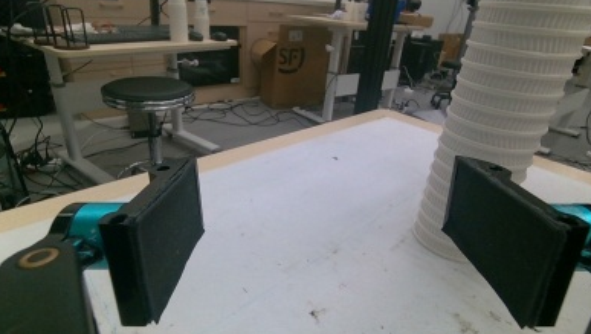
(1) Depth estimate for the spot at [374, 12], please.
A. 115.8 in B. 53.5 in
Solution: B.
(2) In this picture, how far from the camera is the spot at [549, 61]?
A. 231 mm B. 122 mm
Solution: A.
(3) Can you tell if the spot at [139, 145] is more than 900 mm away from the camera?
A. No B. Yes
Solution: B.
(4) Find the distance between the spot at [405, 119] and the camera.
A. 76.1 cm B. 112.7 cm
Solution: A.
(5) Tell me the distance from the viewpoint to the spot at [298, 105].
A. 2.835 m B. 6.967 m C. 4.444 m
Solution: A.
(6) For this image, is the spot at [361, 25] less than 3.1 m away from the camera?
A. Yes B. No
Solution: A.
